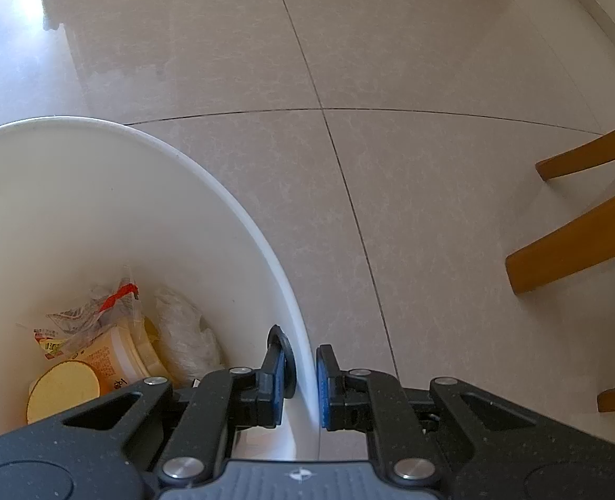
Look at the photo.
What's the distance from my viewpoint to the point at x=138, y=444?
I'd say 61mm.
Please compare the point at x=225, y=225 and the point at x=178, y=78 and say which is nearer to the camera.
I'd say the point at x=225, y=225.
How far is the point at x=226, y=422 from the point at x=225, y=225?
Just about 94mm.
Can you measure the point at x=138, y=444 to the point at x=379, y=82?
Close to 618mm.
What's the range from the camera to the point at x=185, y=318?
The depth is 308mm.
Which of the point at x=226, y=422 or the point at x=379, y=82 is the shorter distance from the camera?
The nearer one is the point at x=226, y=422.
